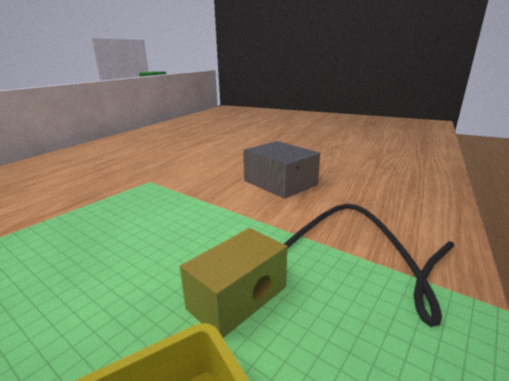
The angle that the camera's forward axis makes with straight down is 66 degrees.
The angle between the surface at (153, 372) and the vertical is 0 degrees.
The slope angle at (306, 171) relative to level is 90 degrees.
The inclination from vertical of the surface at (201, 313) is 0 degrees.
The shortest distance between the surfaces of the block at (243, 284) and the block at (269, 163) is 12.9cm.
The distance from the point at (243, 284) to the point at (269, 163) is 20.0cm.
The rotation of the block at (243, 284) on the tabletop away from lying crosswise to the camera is 46 degrees.
